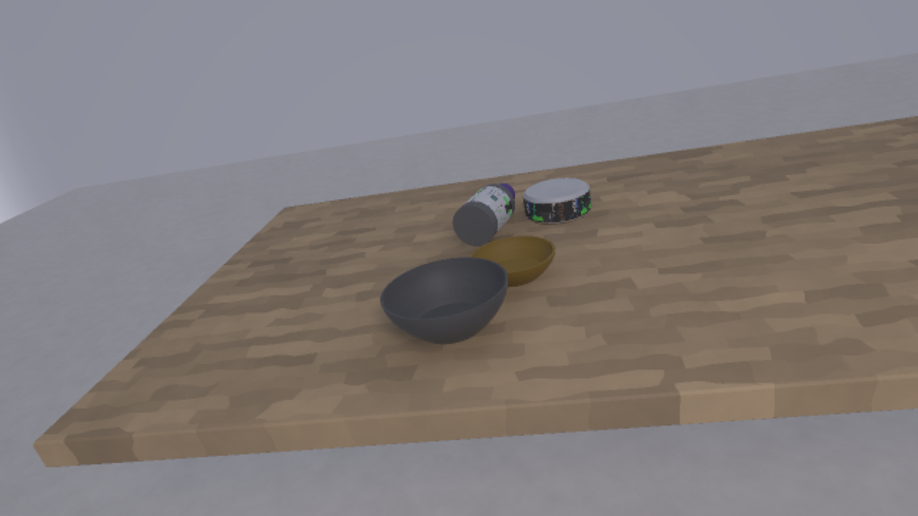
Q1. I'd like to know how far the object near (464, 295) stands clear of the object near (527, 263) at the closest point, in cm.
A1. 0.9

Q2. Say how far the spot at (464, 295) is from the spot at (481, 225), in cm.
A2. 14.2

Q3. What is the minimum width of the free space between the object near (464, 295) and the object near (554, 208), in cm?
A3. 18.0

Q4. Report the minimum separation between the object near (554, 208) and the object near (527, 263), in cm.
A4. 8.5

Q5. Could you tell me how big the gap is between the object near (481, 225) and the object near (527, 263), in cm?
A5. 3.9

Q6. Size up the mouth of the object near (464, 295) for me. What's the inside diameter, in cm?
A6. 11.5

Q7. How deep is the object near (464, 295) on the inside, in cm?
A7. 3.8

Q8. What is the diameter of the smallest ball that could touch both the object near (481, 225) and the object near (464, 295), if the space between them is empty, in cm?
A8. 11.9

